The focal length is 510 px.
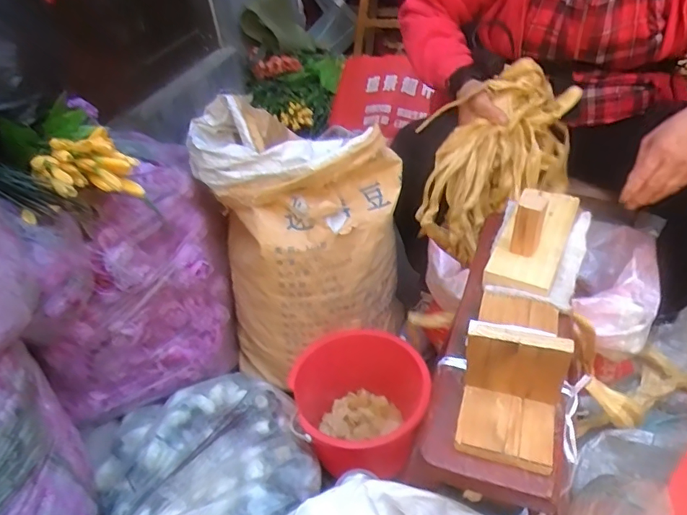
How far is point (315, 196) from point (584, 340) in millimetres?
461

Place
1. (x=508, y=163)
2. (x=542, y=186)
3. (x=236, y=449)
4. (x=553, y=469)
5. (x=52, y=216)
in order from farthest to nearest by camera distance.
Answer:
(x=542, y=186)
(x=508, y=163)
(x=236, y=449)
(x=52, y=216)
(x=553, y=469)

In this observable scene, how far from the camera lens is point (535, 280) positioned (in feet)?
1.907

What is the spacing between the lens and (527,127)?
2.767 feet

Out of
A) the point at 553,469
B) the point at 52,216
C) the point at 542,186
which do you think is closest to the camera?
the point at 553,469

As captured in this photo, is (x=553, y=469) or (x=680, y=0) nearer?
(x=553, y=469)

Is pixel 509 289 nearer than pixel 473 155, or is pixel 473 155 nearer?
pixel 509 289

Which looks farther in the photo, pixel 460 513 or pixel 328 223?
pixel 328 223

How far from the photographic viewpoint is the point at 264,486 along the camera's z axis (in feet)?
2.286

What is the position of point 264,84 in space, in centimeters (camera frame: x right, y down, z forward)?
(-28.6, -62.7, 185.2)

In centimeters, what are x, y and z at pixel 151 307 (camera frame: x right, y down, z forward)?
(-29.2, 7.6, 77.8)

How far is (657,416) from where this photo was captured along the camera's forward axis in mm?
897

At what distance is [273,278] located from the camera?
0.817m

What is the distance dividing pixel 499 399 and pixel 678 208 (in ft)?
1.878

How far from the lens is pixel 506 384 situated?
1.539ft

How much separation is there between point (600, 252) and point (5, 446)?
36.78 inches

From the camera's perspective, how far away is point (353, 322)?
89.5cm

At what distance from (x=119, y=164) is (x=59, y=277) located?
0.520 feet

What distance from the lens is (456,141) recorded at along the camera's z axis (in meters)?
0.848

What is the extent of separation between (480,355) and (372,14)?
1.906 m

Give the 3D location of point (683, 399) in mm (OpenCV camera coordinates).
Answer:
(590, 247, 886)

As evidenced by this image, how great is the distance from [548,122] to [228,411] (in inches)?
28.35

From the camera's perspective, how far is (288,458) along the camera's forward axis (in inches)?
29.68
